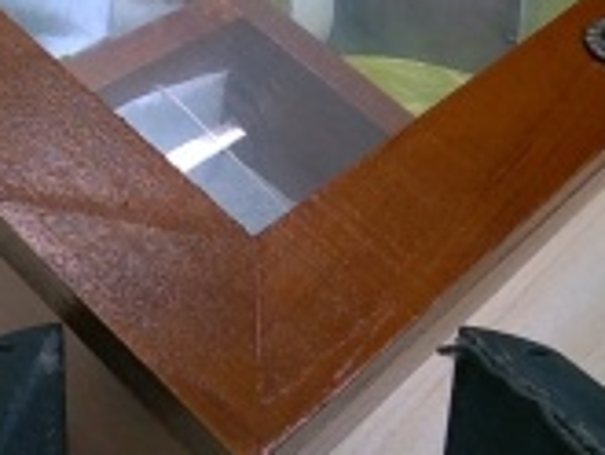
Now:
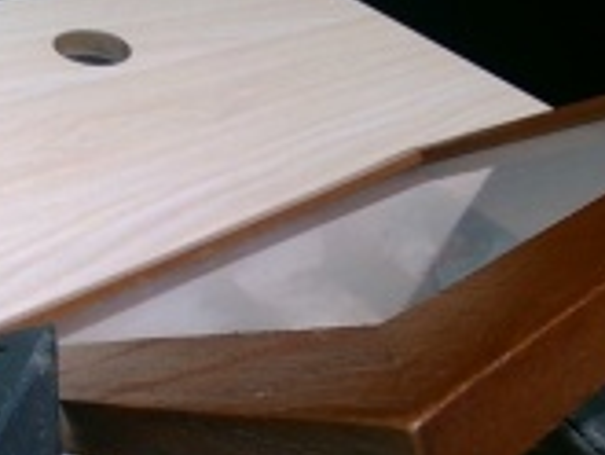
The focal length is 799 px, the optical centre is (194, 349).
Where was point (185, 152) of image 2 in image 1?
out of view
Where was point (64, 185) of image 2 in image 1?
out of view
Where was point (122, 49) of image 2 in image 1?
out of view
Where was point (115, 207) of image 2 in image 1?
out of view
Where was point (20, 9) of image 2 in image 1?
out of view
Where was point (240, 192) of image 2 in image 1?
out of view
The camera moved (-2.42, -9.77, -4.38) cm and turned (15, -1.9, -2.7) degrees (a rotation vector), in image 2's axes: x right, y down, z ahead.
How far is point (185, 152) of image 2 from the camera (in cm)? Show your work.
Match in image 1: out of view, so can't triangulate
Depth by eye ≈ 43.7 cm
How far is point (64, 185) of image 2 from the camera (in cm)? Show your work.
Match in image 1: out of view, so can't triangulate
Depth by eye ≈ 39.7 cm
